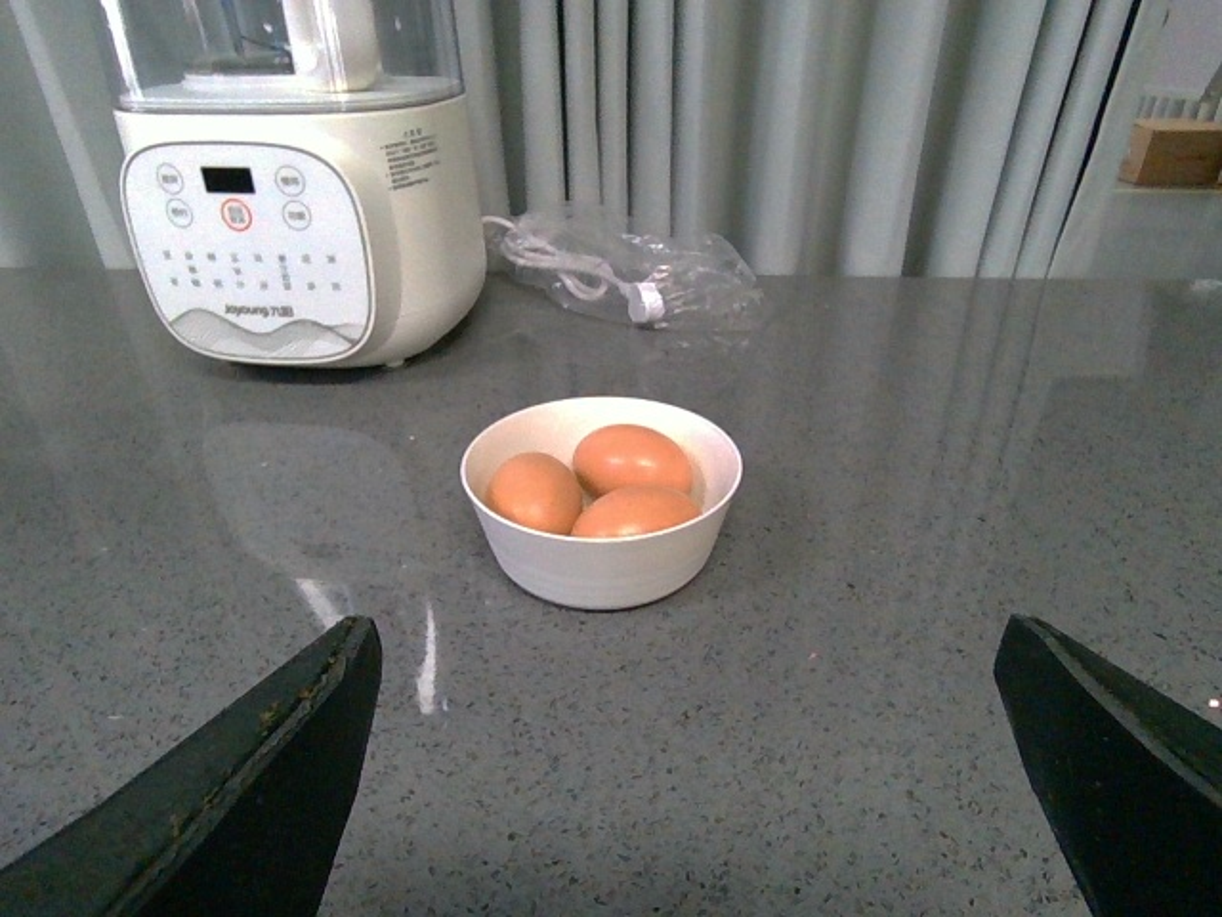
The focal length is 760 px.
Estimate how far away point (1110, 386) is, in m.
0.51
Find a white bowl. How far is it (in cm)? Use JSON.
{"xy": [600, 574], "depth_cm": 29.2}
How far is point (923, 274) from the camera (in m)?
0.74
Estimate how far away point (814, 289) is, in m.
0.70
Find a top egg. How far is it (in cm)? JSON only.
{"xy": [621, 453], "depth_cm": 34.8}
